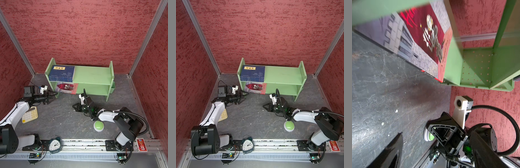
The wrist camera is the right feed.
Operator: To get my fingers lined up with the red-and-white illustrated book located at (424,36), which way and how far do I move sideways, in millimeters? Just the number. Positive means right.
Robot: -20
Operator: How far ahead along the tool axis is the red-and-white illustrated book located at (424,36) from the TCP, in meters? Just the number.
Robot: 0.105
